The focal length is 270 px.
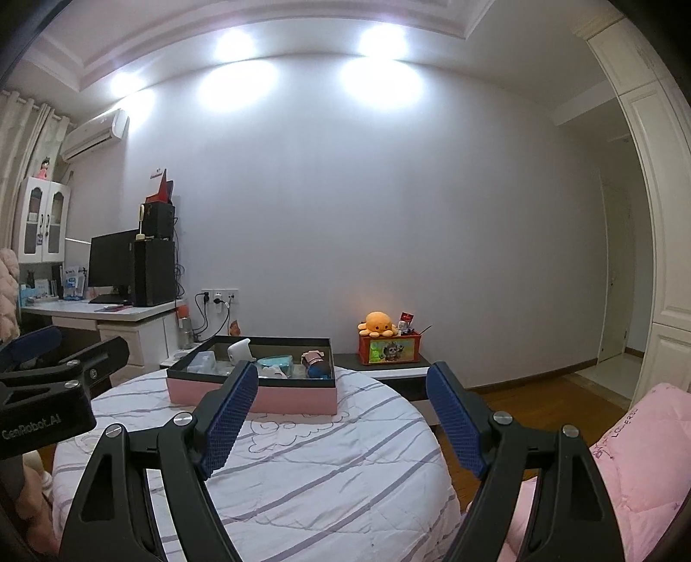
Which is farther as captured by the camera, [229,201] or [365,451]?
[229,201]

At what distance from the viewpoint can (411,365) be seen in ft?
4.536

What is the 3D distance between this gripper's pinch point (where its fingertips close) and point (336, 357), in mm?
1440

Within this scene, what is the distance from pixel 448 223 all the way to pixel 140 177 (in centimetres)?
219.8

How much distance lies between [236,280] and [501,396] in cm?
201.3

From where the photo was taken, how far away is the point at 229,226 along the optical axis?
1476 mm

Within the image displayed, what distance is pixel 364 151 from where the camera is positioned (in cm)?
150.2

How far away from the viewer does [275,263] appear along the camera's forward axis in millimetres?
1524

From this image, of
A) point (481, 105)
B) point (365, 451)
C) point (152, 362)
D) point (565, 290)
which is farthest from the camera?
point (565, 290)

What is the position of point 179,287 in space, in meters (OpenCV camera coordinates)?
(-1.026, -0.057, 1.480)

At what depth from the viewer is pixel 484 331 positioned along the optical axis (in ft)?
5.506

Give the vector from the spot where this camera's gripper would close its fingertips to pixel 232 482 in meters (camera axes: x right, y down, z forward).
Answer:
(-0.114, 0.157, 0.081)

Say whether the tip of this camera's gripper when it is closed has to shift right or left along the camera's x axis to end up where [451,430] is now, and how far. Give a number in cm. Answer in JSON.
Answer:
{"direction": "right", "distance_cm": 4.0}

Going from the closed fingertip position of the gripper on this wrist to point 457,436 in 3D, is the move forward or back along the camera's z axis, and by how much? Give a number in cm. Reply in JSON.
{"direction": "back", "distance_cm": 5.0}

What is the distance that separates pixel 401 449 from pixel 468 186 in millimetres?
1797

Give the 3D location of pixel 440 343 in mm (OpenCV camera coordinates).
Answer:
(660, 309, 1656)

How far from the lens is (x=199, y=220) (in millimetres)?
1454

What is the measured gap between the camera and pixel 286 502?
7.60 inches

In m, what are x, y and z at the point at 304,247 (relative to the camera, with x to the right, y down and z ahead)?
(-0.213, -0.286, 1.530)

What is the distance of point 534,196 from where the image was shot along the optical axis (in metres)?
1.622

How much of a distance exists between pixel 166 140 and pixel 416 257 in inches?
77.04

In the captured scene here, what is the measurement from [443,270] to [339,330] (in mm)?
761

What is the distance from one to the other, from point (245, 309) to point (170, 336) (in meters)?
0.491

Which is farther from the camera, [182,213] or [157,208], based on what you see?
[182,213]

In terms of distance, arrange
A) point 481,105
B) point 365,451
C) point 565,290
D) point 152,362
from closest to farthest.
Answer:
1. point 365,451
2. point 152,362
3. point 481,105
4. point 565,290

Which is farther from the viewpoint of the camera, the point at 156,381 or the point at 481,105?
the point at 481,105

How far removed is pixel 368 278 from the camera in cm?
157.9
